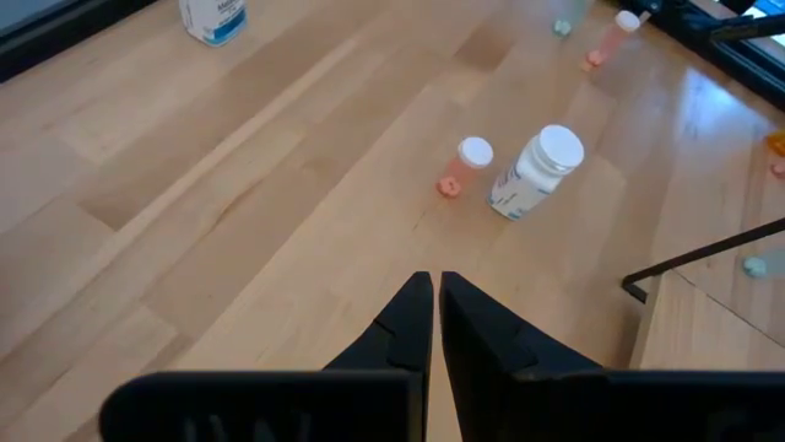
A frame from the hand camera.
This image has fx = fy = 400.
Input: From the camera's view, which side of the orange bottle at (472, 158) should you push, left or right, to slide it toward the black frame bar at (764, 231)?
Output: Left.
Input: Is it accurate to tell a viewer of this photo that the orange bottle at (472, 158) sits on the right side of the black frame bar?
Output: No.
